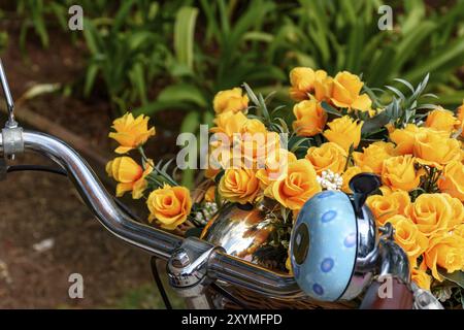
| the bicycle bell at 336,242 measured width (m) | 0.057 |
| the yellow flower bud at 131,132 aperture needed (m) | 0.033 |
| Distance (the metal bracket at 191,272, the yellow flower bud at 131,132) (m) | 0.183 |
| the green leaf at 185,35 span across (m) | 0.037 |
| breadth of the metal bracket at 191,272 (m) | 0.028 |
